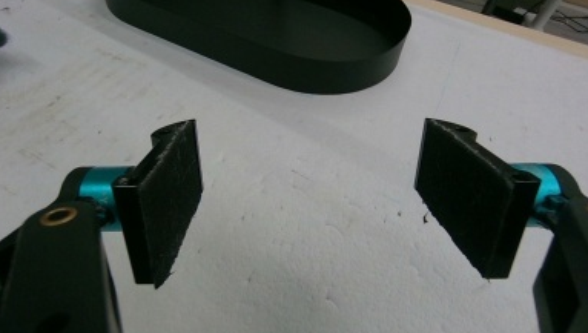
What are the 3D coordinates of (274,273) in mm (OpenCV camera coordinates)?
(-10, 52, 162)

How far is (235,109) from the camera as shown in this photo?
0.756ft

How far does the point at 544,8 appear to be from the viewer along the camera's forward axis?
4.921ft

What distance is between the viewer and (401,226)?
0.185 meters

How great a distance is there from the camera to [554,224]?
0.253ft

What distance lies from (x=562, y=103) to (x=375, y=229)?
0.679 ft

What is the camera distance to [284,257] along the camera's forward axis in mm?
168

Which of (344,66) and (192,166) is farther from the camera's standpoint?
(344,66)

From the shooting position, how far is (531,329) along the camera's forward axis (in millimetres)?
158

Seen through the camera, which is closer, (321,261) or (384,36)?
(321,261)

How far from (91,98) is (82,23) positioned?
0.347ft

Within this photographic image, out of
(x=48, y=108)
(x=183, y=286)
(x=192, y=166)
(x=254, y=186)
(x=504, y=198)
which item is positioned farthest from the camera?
(x=48, y=108)

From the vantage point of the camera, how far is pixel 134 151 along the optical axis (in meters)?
0.199

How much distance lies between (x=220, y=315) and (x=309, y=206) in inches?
2.83

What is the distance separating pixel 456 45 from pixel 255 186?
243mm

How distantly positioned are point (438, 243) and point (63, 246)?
0.171 meters

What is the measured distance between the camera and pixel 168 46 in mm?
269

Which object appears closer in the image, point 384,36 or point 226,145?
point 226,145

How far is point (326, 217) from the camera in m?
0.184

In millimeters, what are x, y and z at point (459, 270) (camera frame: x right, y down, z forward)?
(83, 53, 172)

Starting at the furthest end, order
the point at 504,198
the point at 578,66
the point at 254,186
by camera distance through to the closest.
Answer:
the point at 578,66
the point at 254,186
the point at 504,198

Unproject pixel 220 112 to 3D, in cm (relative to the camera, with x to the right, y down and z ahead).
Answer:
(-5.1, -3.7, 22.7)

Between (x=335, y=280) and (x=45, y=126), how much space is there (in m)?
0.200
